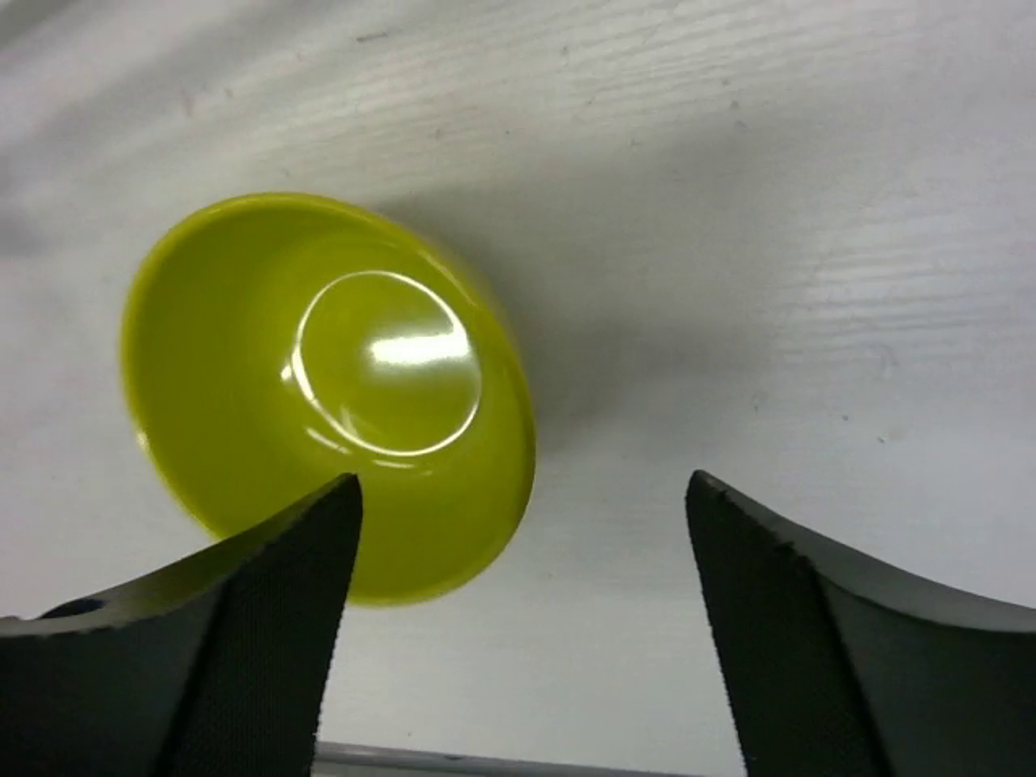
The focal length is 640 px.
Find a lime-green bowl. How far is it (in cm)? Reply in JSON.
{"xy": [308, 343], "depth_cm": 19.9}
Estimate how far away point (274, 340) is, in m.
0.19
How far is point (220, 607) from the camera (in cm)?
8.1
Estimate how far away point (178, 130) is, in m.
0.19
